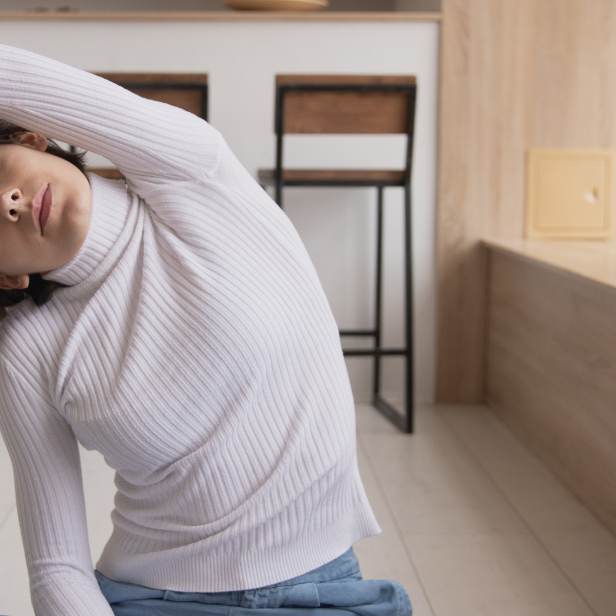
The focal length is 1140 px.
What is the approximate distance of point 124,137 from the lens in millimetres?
1155

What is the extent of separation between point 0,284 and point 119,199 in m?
0.16

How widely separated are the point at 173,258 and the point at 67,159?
0.52 feet

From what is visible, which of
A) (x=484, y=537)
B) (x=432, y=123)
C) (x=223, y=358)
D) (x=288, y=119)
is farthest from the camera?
(x=432, y=123)

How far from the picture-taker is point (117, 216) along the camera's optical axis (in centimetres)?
121

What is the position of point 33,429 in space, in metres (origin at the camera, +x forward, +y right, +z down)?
(1.19, -0.29, 0.13)

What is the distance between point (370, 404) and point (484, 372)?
383 millimetres

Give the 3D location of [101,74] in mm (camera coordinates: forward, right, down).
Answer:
(3279, -602, -680)

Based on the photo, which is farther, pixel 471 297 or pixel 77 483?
pixel 471 297

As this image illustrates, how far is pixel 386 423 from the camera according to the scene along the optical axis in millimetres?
3295

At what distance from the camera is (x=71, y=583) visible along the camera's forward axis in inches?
46.3

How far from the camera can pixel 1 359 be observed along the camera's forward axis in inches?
47.7

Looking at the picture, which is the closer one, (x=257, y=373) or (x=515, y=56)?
(x=257, y=373)

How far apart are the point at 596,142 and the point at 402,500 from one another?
4.94 feet

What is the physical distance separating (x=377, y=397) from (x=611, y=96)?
1150mm

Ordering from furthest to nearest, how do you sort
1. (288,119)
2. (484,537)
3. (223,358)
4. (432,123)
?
1. (432,123)
2. (288,119)
3. (484,537)
4. (223,358)

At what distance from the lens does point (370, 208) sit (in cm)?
351

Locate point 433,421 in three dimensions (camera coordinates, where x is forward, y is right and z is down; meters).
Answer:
(3.34, 0.36, 0.33)

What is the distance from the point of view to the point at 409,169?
3.13 meters

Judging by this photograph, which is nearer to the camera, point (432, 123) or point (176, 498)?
point (176, 498)

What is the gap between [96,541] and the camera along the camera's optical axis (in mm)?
2234

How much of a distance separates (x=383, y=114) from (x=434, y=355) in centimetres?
91

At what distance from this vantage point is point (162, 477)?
1237 millimetres
